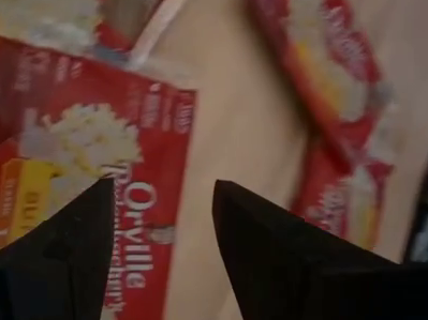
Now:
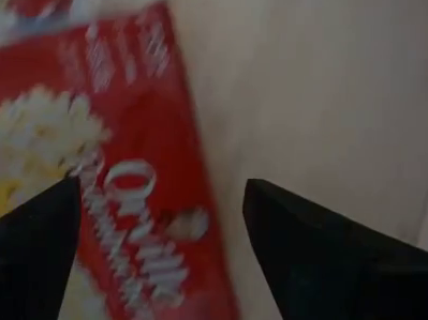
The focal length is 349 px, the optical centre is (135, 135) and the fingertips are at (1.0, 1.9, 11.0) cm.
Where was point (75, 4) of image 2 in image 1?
[132, 56]
